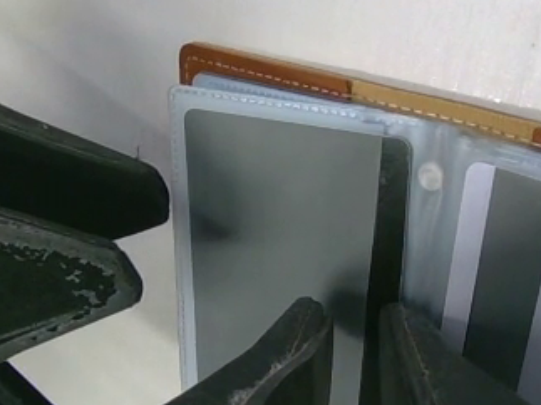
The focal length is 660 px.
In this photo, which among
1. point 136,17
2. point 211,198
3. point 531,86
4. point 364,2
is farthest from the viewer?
point 136,17

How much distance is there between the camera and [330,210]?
0.145m

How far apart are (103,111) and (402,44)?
0.112 meters

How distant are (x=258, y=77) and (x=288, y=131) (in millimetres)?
21

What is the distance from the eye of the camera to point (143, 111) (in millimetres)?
199

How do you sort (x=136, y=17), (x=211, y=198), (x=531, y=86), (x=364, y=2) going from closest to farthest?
(x=531, y=86)
(x=364, y=2)
(x=211, y=198)
(x=136, y=17)

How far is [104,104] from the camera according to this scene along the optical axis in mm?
211

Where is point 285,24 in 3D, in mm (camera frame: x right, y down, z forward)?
(4, -41, 153)

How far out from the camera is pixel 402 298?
0.461 feet

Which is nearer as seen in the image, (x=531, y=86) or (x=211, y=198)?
(x=531, y=86)

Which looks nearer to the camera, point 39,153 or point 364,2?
point 364,2

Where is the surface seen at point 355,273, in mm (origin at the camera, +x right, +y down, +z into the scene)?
(20, 16, 146)

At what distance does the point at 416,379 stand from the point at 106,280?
0.239 ft

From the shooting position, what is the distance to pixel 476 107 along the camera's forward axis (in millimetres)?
122

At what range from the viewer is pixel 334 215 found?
145 mm

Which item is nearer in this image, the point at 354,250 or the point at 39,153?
the point at 354,250

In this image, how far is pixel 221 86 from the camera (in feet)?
0.550

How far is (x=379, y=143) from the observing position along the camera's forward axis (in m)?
0.134

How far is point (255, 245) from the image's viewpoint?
16.1 centimetres

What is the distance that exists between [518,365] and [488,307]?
0.043ft

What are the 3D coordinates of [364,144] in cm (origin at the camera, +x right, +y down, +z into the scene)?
(2.0, -1.2, 13.6)

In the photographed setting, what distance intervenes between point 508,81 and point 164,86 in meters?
0.102
